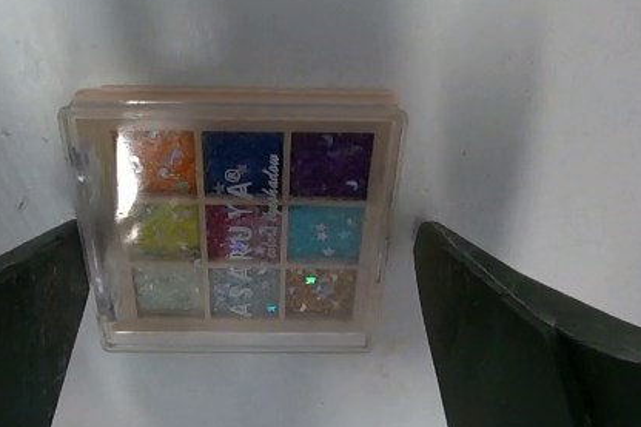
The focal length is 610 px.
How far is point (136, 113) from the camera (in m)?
0.127
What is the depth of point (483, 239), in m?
0.152
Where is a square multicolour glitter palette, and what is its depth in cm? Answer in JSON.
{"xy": [233, 207], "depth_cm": 13.9}
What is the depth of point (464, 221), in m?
0.149
